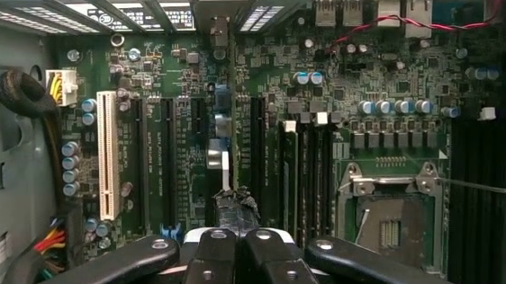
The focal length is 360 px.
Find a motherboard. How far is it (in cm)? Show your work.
Pixel: (332, 129)
Endpoints: (63, 127), (450, 146)
Size in pixels = √((450 − 63)² + (146 − 127)²) = 387 px
Real size ≈ 27.4 cm
Distance = focal length × real size ÷ size in pixels = 360 × 27.4 ÷ 387 = 25.5 cm
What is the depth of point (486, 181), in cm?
25.3
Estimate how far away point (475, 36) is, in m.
0.248
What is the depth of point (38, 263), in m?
0.197
